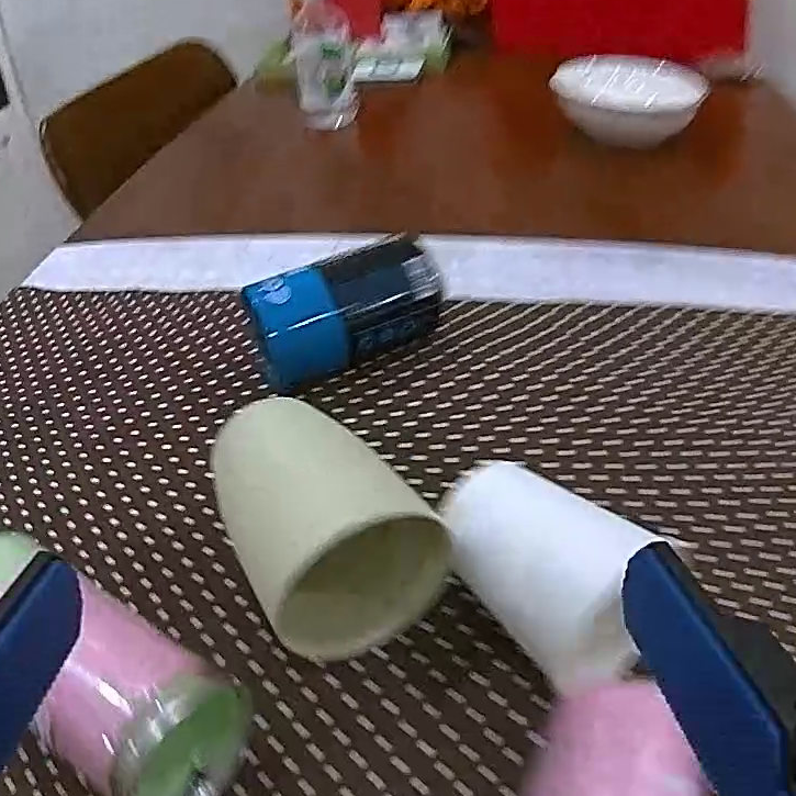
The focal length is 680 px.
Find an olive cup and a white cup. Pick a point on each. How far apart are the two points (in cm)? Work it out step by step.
Olive cup: pixel (327, 531), depth: about 23.8 cm
White cup: pixel (541, 564), depth: about 23.6 cm
Gap across the image: about 8.0 cm
Depth gap = 23.8 - 23.6 = 0.2 cm
Distance = sqrt(gap across the image^2 + depth gap^2) = sqrt(8.0^2 + 0.2^2) = 8.0 cm
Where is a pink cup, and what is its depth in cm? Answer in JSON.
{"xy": [613, 795], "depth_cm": 16.6}
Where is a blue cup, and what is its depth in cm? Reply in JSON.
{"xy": [344, 317], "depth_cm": 38.9}
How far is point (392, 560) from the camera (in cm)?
29.6
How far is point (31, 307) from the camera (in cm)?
54.0
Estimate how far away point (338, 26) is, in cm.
73.5
